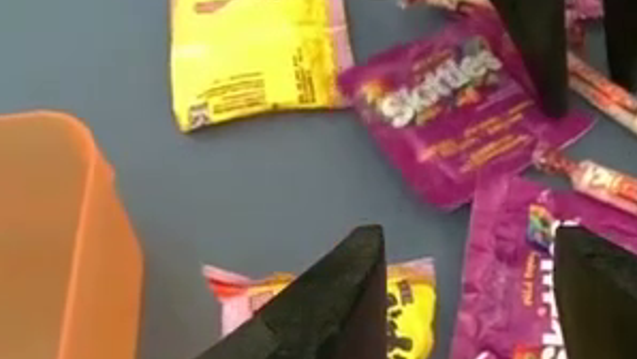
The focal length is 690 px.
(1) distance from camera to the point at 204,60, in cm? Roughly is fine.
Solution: 30 cm, roughly.
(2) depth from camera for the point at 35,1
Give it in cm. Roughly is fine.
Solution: 34 cm from the camera.
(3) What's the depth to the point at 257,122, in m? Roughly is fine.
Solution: I'd say 0.29 m.
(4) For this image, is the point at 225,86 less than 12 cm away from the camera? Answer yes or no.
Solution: No
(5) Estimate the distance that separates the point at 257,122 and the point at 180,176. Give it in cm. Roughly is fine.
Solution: 4 cm or so.
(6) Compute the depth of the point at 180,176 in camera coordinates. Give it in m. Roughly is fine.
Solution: The depth is 0.28 m.
